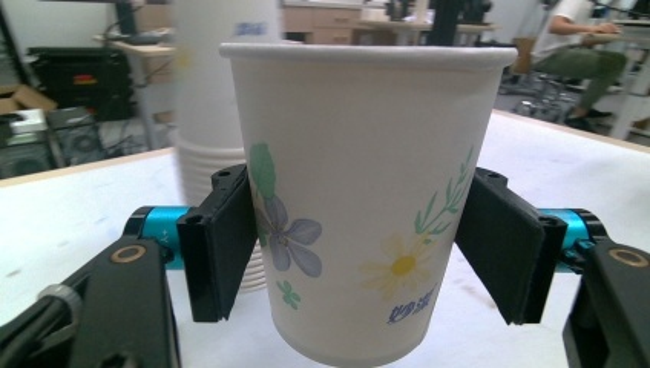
How far is the cup near x=361, y=190 located from the spot at x=479, y=192? (in millimeters) -> 40 millimeters.
I'd like to know which is nearer the camera: the spot at x=60, y=85 or the cup near x=361, y=190. -> The cup near x=361, y=190.
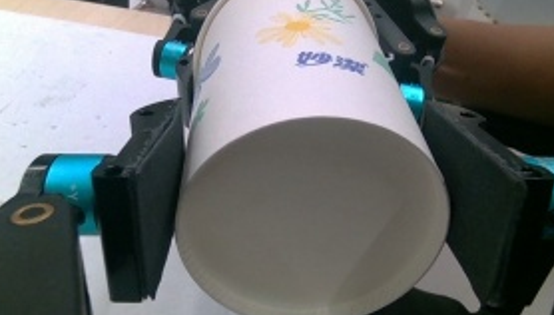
How far is the spot at x=327, y=274 located from the cup near x=299, y=136? (in millimeters) -> 31 millimeters.
I'd like to know which is nearer the camera: the spot at x=232, y=234 or the spot at x=132, y=60. -> The spot at x=232, y=234.
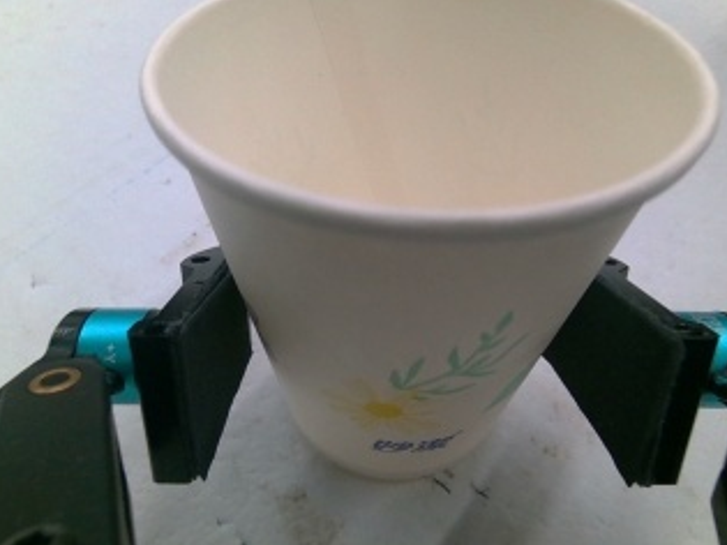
How far is the spot at x=425, y=40 located from the flower-printed white paper cup near x=418, y=229? (in millimeters) -> 54 millimeters.
I'd like to know which is nearer the camera: the flower-printed white paper cup near x=418, y=229 or the spot at x=398, y=192. -> The flower-printed white paper cup near x=418, y=229.
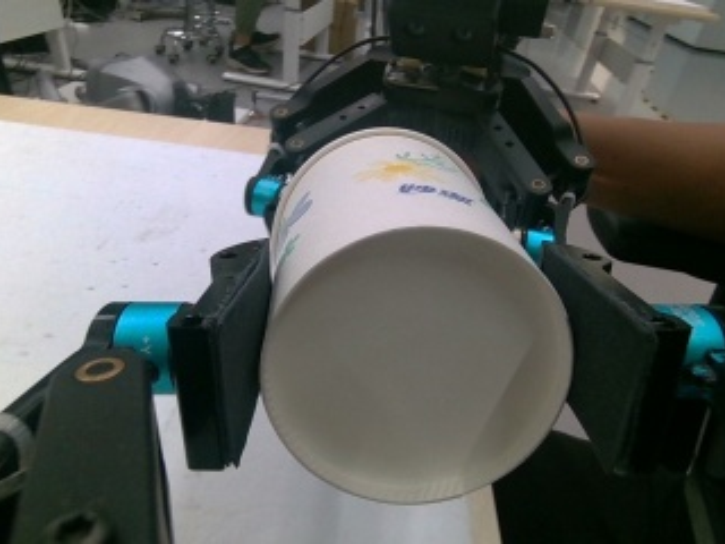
How far is the cup near x=390, y=216 located from the spot at x=612, y=363? (in millimeters) -> 43 millimeters.
I'd like to know which is nearer the camera: the cup near x=390, y=216 or the spot at x=71, y=82. -> The cup near x=390, y=216.
